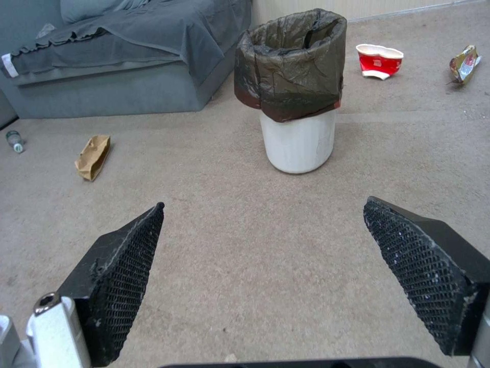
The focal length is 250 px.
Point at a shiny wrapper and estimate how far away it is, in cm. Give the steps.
Location: (464, 63)
Edges: (456, 55), (473, 72)
Size in pixels = sqrt((473 - 456)**2 + (72 - 55)**2) = 24 px
Physical size ~ 8.2 cm
Depth = focal length * physical size / size in pixels = 250 * 8.2 / 24 = 85.4 cm
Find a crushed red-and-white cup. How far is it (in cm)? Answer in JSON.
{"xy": [379, 61], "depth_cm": 93.9}
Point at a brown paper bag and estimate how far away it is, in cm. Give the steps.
Location: (93, 157)
Edges: (81, 176), (107, 135)
Size in pixels = sqrt((107 - 81)**2 + (176 - 135)**2) = 49 px
Physical size ~ 19.1 cm
Depth = focal length * physical size / size in pixels = 250 * 19.1 / 49 = 97.4 cm
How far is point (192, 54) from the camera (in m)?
0.990
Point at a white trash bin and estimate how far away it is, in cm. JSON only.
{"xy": [298, 143], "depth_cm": 66.1}
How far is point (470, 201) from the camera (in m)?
0.528
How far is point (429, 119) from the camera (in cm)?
73.6
